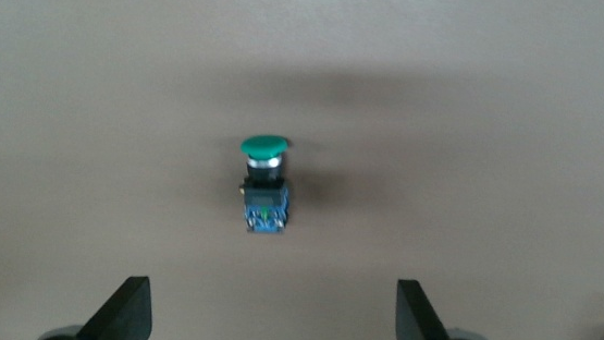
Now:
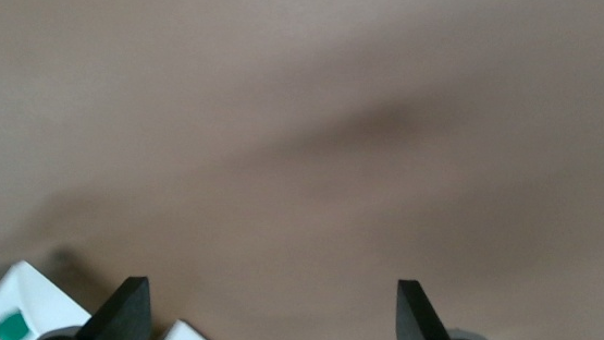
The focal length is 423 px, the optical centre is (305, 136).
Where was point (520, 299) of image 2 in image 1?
out of view
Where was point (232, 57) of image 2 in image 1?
[158, 40]
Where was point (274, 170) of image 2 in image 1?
[160, 194]
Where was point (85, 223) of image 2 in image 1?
out of view
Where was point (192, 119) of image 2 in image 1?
[80, 94]
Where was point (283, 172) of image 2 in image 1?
[170, 201]
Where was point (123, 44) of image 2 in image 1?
out of view
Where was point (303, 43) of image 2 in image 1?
[250, 59]
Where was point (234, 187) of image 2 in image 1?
[103, 196]
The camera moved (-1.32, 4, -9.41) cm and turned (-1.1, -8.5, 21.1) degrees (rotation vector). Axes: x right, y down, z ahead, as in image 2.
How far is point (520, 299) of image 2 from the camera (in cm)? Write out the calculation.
Match in image 1: out of view, so can't triangulate
Estimated depth ≈ 50.6 cm
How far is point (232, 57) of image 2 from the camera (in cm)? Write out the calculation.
Match in image 1: (158, 40)
Lens distortion: small
Without the rotation = (158, 40) rotated by (1.1, 8.5, -21.1) degrees = (199, 82)
Shift in x = 199 - 232 = -33 px
Pixels from centre = 199 - 305 = -106 px
Depth = (focal length · move right - pixels from centre · move ahead) / shift = (423 · (-1.32) - (-106) · (-9.41)) / (-33) = (-558.36 - 997.46) / (-33) = -1555.82 / (-33) = 47.1 cm
